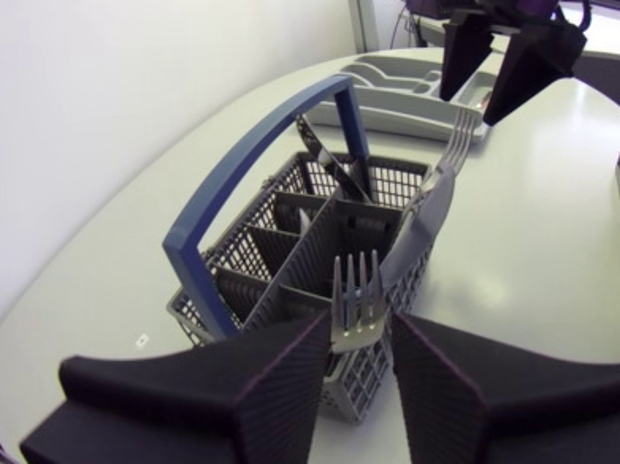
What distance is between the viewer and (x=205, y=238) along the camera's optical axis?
509mm

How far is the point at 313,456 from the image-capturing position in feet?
0.86

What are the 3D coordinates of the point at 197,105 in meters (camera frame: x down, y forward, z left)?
(-0.314, 0.838, 0.291)

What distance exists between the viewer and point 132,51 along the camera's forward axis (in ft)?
2.12

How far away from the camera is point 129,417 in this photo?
42 millimetres

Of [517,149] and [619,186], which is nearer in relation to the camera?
[619,186]

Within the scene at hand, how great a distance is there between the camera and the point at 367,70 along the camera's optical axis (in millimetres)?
742

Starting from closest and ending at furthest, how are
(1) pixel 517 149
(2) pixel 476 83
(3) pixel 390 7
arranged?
(1) pixel 517 149, (2) pixel 476 83, (3) pixel 390 7

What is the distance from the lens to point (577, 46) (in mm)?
179

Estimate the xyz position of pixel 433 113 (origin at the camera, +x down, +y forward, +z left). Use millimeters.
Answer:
(-211, 581, -214)

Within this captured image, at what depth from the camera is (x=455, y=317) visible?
0.33 metres

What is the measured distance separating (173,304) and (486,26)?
369 mm

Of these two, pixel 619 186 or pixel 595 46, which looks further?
pixel 595 46

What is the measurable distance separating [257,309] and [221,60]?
813 mm

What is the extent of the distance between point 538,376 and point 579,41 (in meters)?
0.26

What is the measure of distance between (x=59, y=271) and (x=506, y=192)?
2.477 ft

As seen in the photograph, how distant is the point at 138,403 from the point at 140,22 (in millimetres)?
842

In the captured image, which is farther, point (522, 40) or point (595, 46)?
point (595, 46)

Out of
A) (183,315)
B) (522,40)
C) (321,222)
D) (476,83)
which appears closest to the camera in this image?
(522,40)

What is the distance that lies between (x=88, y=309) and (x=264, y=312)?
376 millimetres

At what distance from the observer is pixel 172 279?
464 mm

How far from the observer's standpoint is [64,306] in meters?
0.48

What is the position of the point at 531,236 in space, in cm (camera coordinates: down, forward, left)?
(0.7, 36.5, -26.0)
